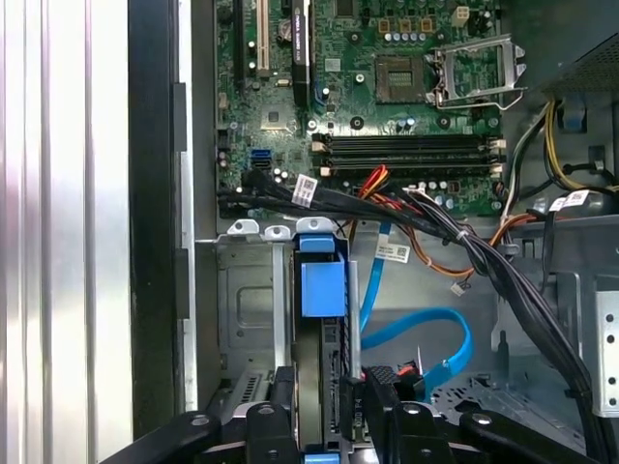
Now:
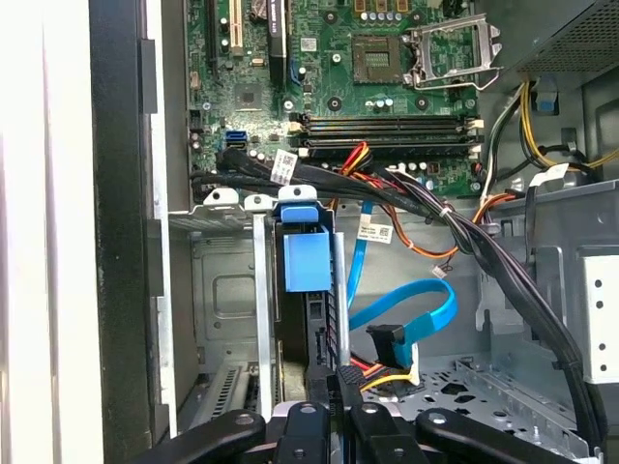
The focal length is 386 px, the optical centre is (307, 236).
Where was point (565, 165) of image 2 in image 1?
[585, 191]
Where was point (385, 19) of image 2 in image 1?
[409, 39]
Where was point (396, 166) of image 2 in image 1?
[415, 186]
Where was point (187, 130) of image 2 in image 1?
[215, 149]
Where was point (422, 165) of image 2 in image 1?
[442, 184]
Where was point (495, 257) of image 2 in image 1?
[510, 283]
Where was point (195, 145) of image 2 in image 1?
[223, 163]
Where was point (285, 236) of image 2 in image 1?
[303, 264]
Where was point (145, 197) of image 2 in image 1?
[174, 228]
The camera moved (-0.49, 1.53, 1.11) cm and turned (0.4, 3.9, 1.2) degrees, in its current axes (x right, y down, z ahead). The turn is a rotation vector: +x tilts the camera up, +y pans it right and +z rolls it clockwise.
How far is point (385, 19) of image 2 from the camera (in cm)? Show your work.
In image 1: (409, 39)
Lens distortion: small
Corrected for the turn = (409, 39) rotated by (-0.4, -3.9, -1.2) degrees = (377, 44)
Disparity in y = 44 − 19 = 25 px
Pixels from centre = 44 − 236 = -192 px
Depth = (focal length × move down − pixels from centre × move ahead) / disparity = (386 × 1.53 − (-192) × 1.11) / 25 = (590.58 − (-213.12)) / 25 = 803.7 / 25 = 32.1 cm
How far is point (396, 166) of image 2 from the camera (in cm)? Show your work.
In image 1: (415, 186)
Lens distortion: small
Corrected for the turn = (415, 186) rotated by (-0.4, -3.9, -1.2) degrees = (386, 188)
Disparity in y = 188 − 166 = 22 px
Pixels from centre = 188 − 236 = -48 px
Depth = (focal length × move down − pixels from centre × move ahead) / disparity = (386 × 1.53 − (-48) × 1.11) / 22 = (590.58 − (-53.28)) / 22 = 643.86 / 22 = 29.3 cm
